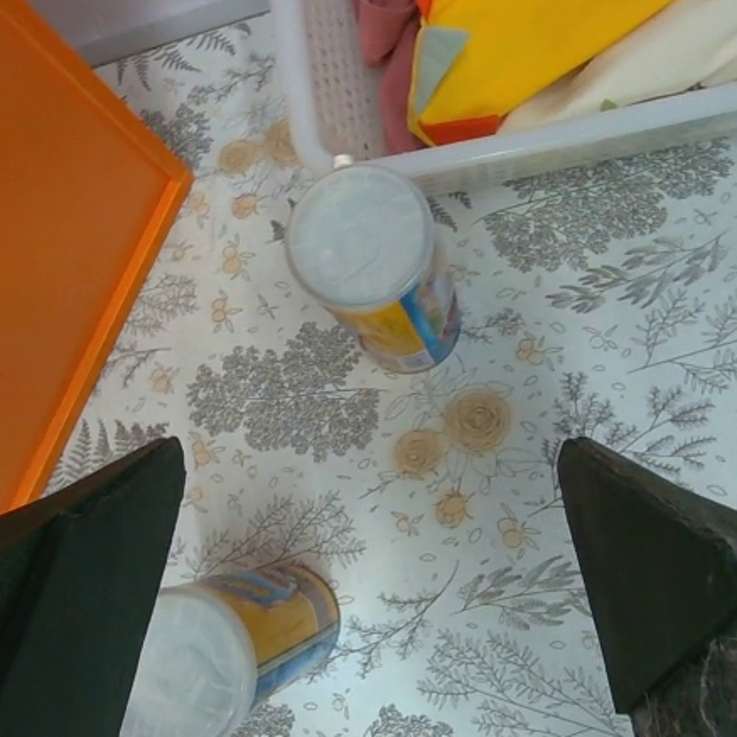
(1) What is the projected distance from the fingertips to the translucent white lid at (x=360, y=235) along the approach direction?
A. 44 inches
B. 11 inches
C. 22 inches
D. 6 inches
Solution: D
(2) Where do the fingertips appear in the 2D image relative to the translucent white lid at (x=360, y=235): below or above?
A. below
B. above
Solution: A
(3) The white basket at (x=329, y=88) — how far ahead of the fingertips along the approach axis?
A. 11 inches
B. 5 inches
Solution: A
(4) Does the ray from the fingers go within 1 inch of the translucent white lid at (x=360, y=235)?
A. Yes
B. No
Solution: B
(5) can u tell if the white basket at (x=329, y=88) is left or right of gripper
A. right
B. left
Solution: B
